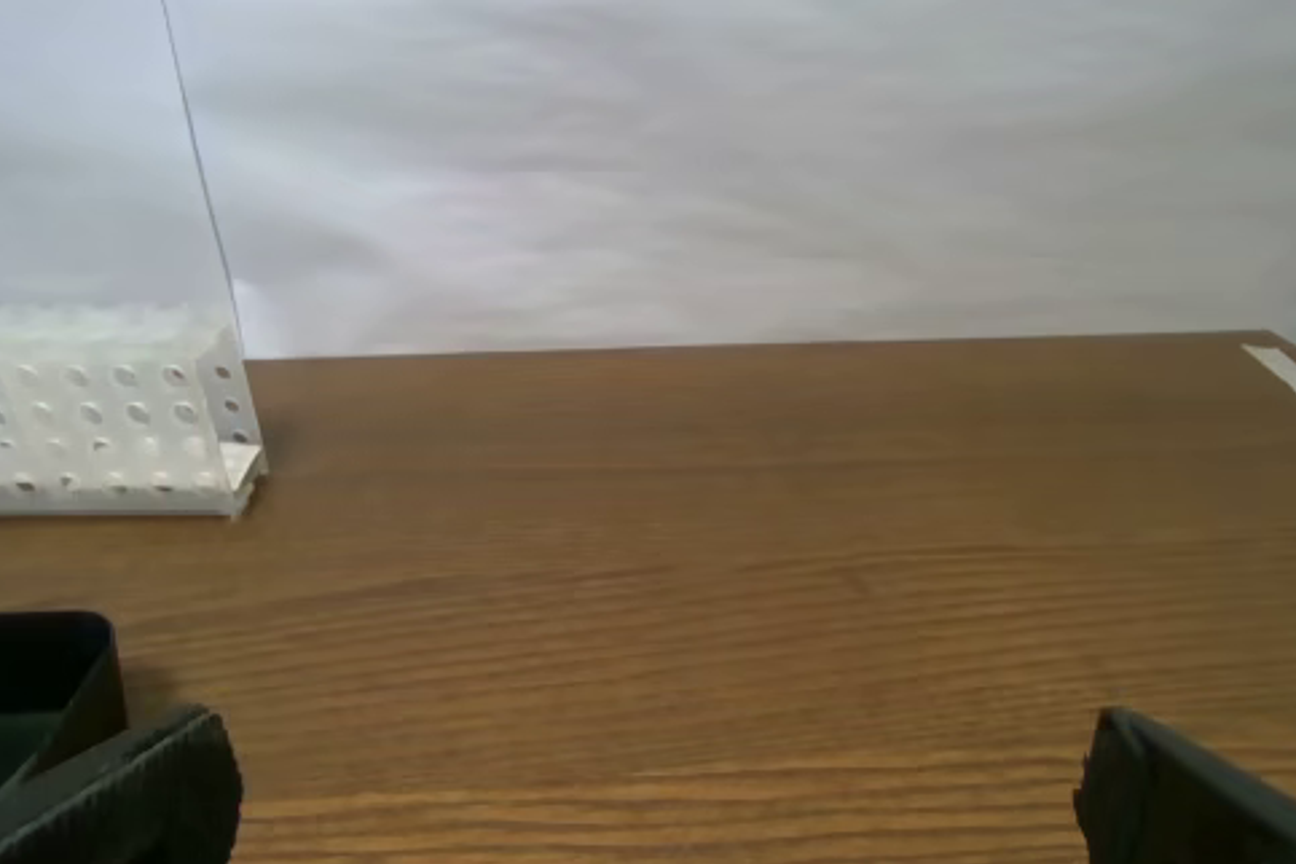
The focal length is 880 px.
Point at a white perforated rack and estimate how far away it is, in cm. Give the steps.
Location: (6, 411)
Endpoints: (31, 307), (35, 514)
Apparent size = √((35 - 31)² + (514 - 307)²) = 207 px
Real size ≈ 10.3 cm
Distance from the camera = focal length · real size / apparent size = 880 · 10.3 / 207 = 43.8 cm
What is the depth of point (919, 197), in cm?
59.3
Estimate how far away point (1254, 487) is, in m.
0.49
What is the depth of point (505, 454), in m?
0.50
